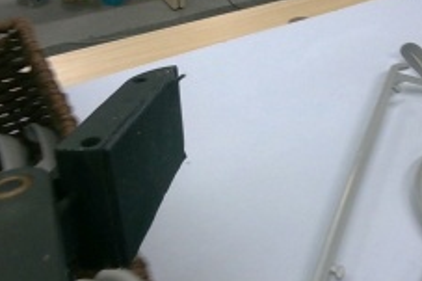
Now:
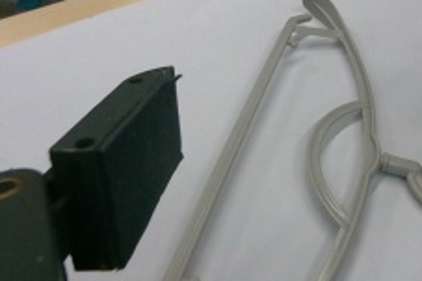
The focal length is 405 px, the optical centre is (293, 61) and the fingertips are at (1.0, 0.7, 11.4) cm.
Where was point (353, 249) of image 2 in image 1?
out of view
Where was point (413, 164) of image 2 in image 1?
out of view
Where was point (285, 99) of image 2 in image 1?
[390, 136]
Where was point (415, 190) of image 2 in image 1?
out of view
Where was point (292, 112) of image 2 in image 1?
[397, 148]
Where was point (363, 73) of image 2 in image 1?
out of view
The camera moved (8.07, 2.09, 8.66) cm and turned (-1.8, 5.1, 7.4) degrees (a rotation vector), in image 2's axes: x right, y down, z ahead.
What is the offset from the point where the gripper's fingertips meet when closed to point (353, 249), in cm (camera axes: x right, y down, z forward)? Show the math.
In image 1: out of view, so can't triangulate
Depth by eye ≈ 24.8 cm
Right of the camera = (x − centre x) × depth ÷ focal length = (353 − 293) × 24.8 ÷ 405 = 3.7 cm
Down from the camera = (y − centre y) × depth ÷ focal length = (249 − 61) × 24.8 ÷ 405 = 11.5 cm
Offset = (right, down, depth) − fingertips = (3.7, 11.5, 24.8) − (1.0, 0.7, 11.4) = (2.7, 10.8, 13.4) cm
If I closed now, would that point be between the fingertips? no
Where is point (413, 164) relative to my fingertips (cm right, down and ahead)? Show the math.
In image 1: out of view, so can't triangulate
Depth by eye ≈ 28.9 cm
Right of the camera = (x − centre x) × depth ÷ focal length = (413 − 293) × 28.9 ÷ 405 = 8.6 cm
Down from the camera = (y − centre y) × depth ÷ focal length = (164 − 61) × 28.9 ÷ 405 = 7.3 cm
Offset = (right, down, depth) − fingertips = (8.6, 7.3, 28.9) − (1.0, 0.7, 11.4) = (7.6, 6.6, 17.5) cm
If I closed now, would that point be between the fingertips? no
